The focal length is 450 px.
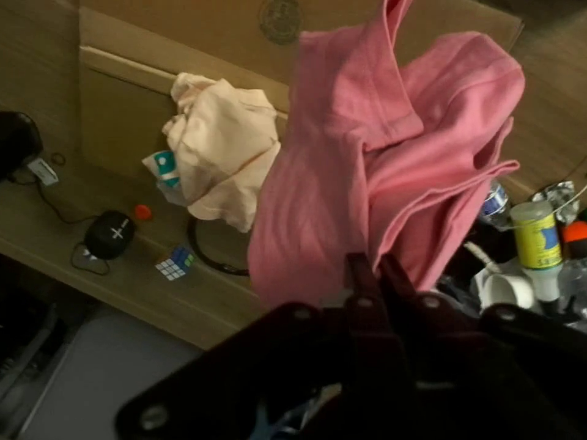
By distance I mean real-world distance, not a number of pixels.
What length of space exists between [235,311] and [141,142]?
0.719 meters

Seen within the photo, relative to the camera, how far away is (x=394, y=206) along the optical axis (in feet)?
0.507

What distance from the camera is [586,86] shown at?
72.3 centimetres

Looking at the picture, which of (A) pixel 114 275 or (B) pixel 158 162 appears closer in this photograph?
(B) pixel 158 162

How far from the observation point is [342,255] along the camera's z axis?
6.44 inches

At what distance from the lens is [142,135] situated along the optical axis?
23.76 inches

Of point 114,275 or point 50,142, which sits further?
point 114,275

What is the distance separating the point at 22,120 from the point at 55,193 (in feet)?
0.645

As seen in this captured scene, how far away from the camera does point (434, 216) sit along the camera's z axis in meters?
0.166

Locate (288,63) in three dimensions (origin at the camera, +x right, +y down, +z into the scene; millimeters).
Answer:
(-6, -176, 507)

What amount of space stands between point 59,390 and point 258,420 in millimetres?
1534

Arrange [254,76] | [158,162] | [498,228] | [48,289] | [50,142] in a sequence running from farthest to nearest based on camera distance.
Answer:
[48,289], [50,142], [498,228], [158,162], [254,76]

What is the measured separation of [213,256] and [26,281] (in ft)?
6.684

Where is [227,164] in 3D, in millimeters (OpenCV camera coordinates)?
(-77, -65, 524)

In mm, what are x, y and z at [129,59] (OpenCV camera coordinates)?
(-197, -193, 539)

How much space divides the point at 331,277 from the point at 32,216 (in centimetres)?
119.6

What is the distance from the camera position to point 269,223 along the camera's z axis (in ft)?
0.602

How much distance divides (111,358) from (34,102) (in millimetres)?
898

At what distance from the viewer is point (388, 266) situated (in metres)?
0.155

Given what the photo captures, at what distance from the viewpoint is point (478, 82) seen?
0.528 ft

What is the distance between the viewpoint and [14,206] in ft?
3.731

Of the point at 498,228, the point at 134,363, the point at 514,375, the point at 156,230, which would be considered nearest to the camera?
the point at 514,375

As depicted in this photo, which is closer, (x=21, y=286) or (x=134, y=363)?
(x=134, y=363)
